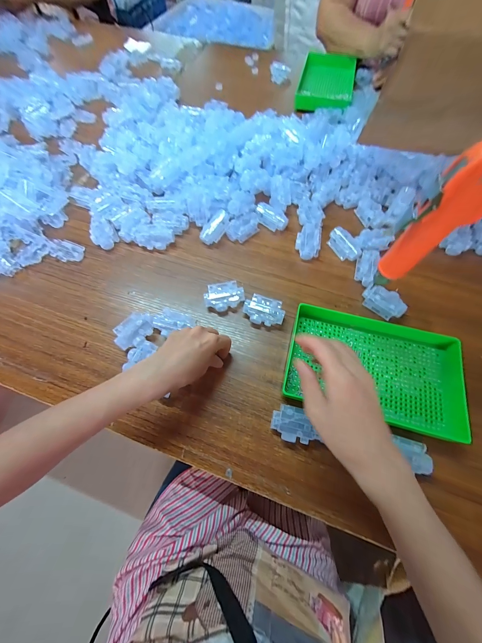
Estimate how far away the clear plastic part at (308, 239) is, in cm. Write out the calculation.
Edge pixels: (307, 222), (307, 260)
Actual size ≈ 7.5 cm
Apparent size = 260 − 222 = 38 px
Focal length ≈ 240 px
Distance from the camera = focal length × actual size / apparent size = 240 × 7.5 / 38 = 47.4 cm
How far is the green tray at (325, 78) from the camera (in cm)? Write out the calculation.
Edge pixels: (298, 82), (354, 82)
Actual size ≈ 16.1 cm
Apparent size = 354 − 298 = 56 px
Distance from the camera = focal length × actual size / apparent size = 240 × 16.1 / 56 = 69.0 cm
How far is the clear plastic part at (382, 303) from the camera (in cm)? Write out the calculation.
Edge pixels: (365, 289), (403, 315)
Actual size ≈ 8.0 cm
Apparent size = √((403 − 365)² + (315 − 289)²) = 46 px
Distance from the camera = focal length × actual size / apparent size = 240 × 8.0 / 46 = 41.7 cm
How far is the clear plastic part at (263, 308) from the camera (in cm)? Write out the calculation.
Edge pixels: (243, 305), (284, 317)
Actual size ≈ 7.4 cm
Apparent size = √((284 − 243)² + (317 − 305)²) = 43 px
Distance from the camera = focal length × actual size / apparent size = 240 × 7.4 / 43 = 41.3 cm
